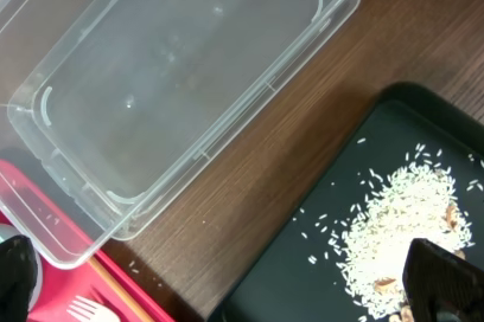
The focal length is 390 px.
**Question:** how much do we shift the wrist sideways to center the fingers on the fork
Spell it out.
**Answer:** one hundred twenty-six millimetres left

**Question:** Depth estimate for the fork, please. Spell it out.
**Answer:** three hundred sixty millimetres

